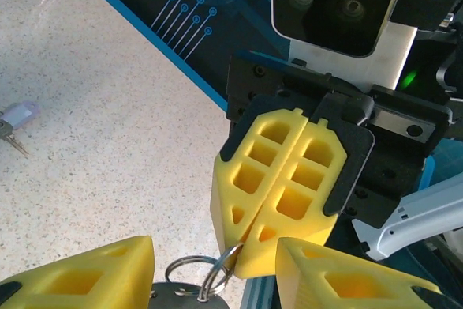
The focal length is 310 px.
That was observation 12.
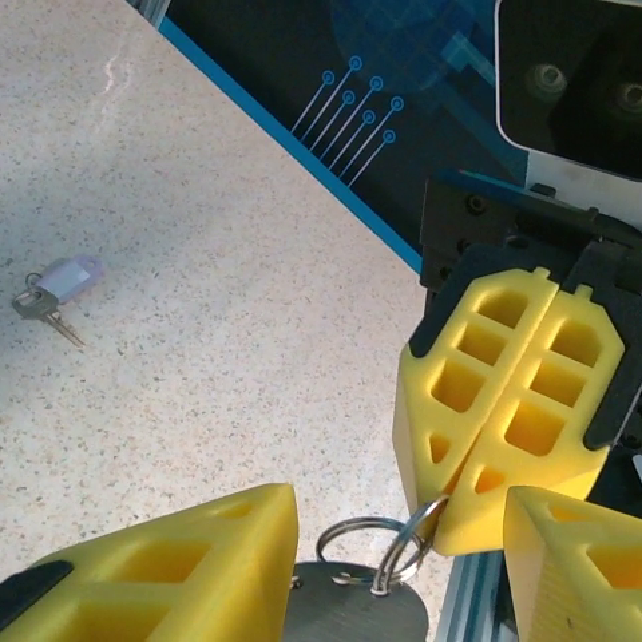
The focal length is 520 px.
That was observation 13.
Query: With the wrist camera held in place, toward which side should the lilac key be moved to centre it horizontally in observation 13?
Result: Right.
